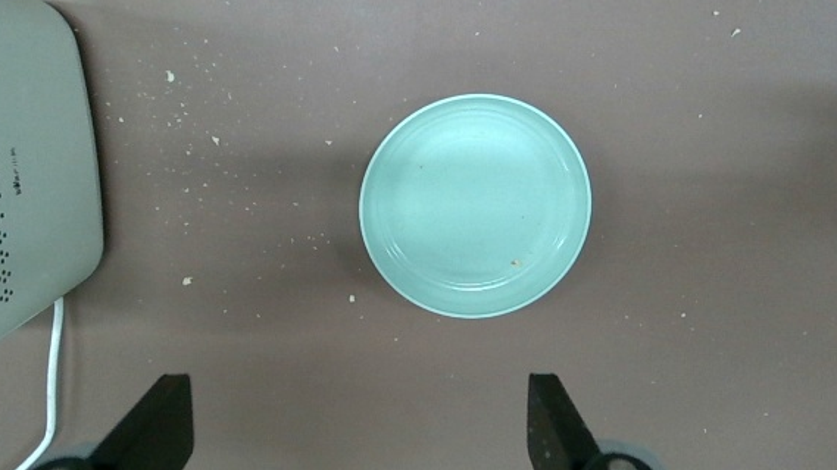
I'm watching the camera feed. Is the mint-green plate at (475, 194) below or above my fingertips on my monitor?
The mint-green plate at (475, 194) appears above the fingertips in the image.
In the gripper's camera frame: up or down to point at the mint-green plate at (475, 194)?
Up, in the camera frame.
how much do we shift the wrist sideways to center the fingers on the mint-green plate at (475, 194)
0.078 m right.
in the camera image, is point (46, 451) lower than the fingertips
Yes.
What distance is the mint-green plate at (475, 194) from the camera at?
0.503 m or so.
